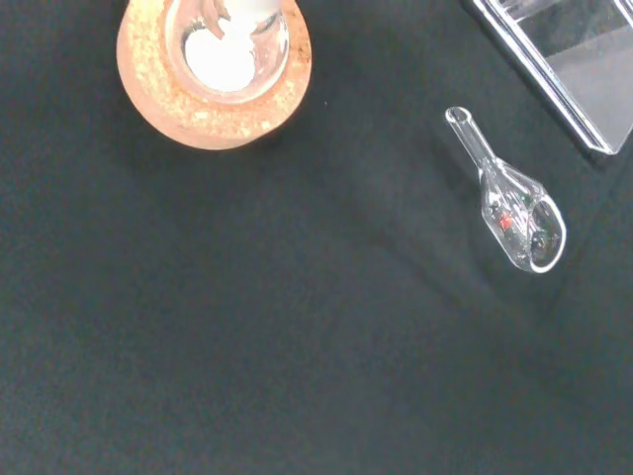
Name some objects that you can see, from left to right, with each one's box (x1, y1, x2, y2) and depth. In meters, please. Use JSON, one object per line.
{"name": "round glass flask", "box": [165, 0, 289, 104], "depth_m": 0.244}
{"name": "clear glass funnel", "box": [446, 107, 567, 273], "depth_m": 0.327}
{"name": "clear plastic tray", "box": [472, 0, 633, 154], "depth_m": 0.374}

